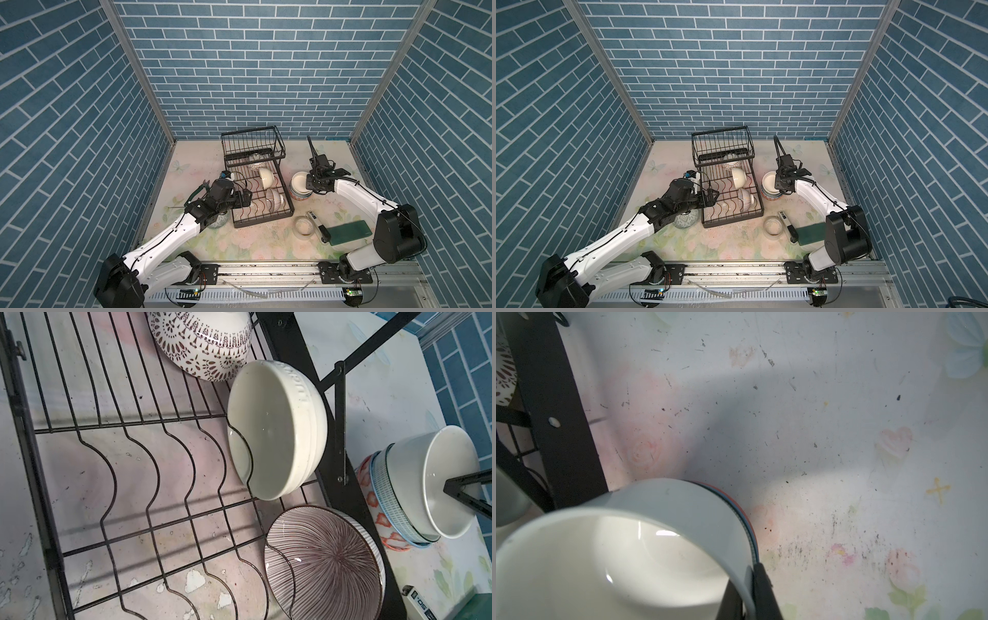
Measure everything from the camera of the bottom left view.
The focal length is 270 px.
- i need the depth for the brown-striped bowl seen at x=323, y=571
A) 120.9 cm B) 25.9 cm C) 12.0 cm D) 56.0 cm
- B
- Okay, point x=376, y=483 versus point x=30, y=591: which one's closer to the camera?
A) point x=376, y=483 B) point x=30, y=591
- B
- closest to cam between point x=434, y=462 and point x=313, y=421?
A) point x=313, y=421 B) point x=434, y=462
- A
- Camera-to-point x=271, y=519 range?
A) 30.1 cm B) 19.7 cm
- A
